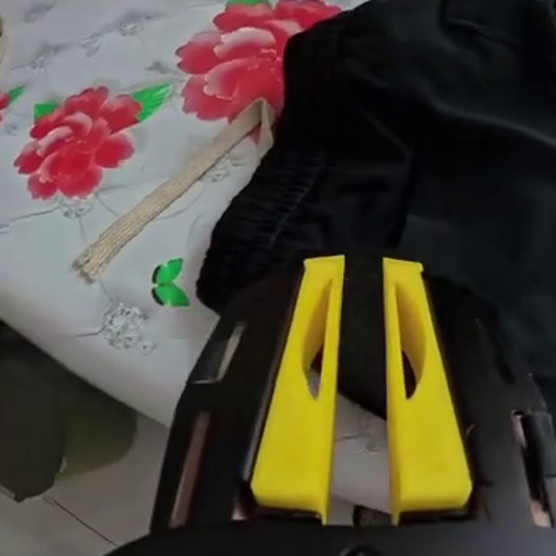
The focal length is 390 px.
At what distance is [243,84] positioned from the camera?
1.120 ft

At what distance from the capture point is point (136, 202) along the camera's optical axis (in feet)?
1.014

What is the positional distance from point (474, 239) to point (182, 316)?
212 mm

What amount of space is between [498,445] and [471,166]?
0.250 m

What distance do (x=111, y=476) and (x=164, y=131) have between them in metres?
1.022

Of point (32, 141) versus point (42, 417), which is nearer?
point (32, 141)

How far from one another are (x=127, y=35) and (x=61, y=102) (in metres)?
0.105

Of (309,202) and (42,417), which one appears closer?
(309,202)

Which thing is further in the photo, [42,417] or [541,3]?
[42,417]

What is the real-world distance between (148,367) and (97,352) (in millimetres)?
44

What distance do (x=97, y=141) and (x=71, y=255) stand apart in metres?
0.112

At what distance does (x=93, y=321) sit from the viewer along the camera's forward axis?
282 mm

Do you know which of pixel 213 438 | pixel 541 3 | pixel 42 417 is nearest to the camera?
pixel 213 438

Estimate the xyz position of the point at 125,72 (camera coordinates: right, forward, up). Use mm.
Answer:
(-166, 363, 204)

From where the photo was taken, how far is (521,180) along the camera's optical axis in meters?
0.249

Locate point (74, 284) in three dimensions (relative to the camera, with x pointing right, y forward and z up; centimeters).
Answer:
(-16.1, 29.2, -0.6)

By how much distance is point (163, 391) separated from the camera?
0.267 m

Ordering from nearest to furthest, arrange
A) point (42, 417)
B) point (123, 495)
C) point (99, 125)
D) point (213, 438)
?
1. point (213, 438)
2. point (99, 125)
3. point (42, 417)
4. point (123, 495)

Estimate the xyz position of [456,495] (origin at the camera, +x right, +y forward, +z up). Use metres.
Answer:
(0.029, 0.057, -0.039)

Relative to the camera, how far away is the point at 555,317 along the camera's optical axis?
227mm

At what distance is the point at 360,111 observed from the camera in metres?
0.264

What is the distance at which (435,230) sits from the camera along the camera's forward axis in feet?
0.825

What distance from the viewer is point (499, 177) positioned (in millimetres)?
253
